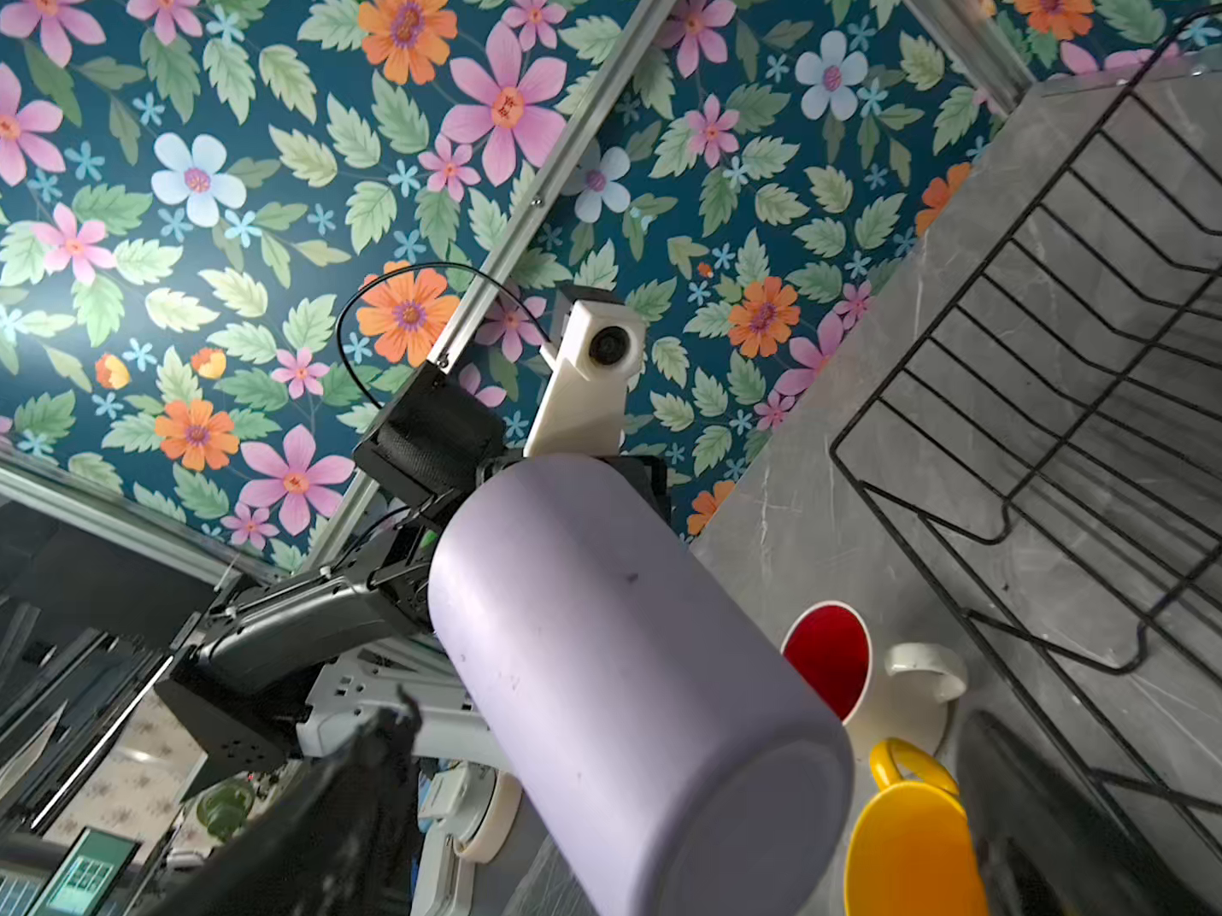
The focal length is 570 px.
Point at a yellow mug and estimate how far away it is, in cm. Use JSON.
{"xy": [913, 893], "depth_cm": 29.3}
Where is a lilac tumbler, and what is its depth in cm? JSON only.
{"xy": [674, 747], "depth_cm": 11.8}
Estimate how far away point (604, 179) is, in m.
0.684
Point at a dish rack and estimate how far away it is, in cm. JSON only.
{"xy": [1181, 377], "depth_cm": 36.1}
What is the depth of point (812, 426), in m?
0.671
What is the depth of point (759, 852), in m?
0.126
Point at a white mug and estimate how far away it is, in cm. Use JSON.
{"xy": [885, 687], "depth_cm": 35.0}
